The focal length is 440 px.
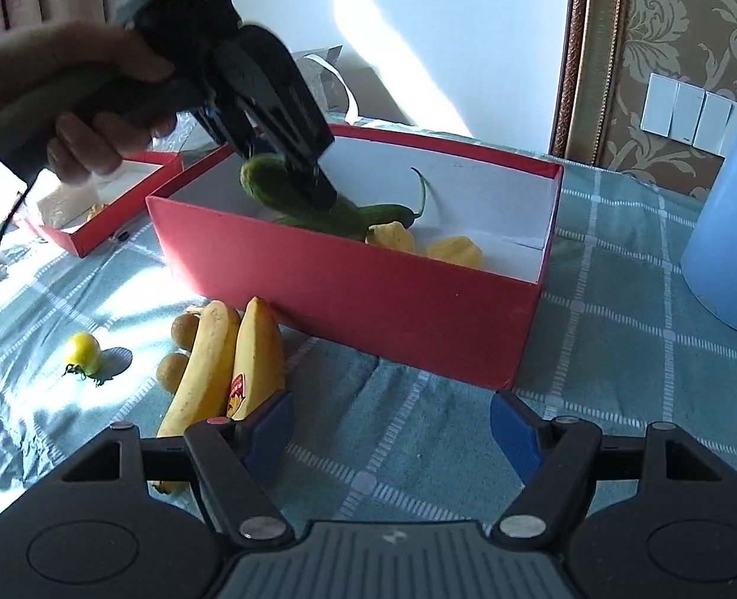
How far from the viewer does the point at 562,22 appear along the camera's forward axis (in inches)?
21.50

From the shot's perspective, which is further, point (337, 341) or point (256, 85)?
point (337, 341)

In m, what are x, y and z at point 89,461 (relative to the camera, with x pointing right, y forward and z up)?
(-0.056, 0.071, -0.032)

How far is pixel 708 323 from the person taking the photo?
0.317m

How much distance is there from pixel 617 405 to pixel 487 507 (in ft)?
0.401

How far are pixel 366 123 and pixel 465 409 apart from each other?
0.522 m

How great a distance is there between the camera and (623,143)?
0.557 metres

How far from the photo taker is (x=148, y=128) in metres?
0.192

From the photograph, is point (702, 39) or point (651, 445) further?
point (702, 39)

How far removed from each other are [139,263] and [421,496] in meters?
0.356

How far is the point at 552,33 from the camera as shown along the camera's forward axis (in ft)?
1.863

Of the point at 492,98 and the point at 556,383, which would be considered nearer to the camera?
the point at 556,383

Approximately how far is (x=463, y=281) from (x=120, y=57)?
0.710 ft

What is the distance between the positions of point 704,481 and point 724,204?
372 mm

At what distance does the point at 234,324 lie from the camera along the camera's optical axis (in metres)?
0.314

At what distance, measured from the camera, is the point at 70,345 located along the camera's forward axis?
301 millimetres

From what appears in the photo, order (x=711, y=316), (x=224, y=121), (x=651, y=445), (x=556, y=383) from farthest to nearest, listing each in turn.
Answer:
1. (x=711, y=316)
2. (x=556, y=383)
3. (x=224, y=121)
4. (x=651, y=445)

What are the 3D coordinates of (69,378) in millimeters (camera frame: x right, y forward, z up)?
(-253, 307, -67)

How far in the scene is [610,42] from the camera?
0.469 meters

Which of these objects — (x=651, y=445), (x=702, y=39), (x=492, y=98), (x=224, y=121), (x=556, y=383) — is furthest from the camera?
(x=492, y=98)

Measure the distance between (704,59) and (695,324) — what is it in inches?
15.96

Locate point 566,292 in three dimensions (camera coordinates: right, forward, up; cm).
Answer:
(17.2, 35.8, 0.6)

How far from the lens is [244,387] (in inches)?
10.35
